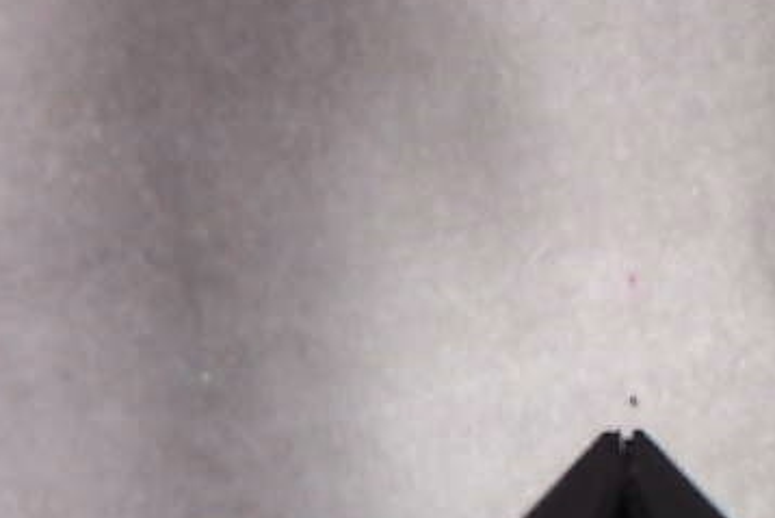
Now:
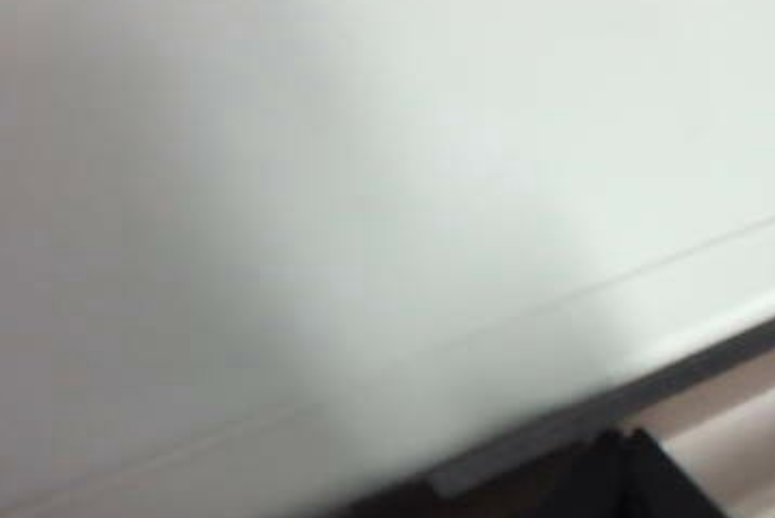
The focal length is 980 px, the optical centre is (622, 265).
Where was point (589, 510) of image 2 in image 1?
on the gripper
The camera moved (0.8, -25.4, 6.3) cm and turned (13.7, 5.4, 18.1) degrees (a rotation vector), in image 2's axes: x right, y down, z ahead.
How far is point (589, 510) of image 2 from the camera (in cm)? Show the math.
In image 1: it moves with the camera, so can't triangulate
Estimated depth ≈ 10.6 cm
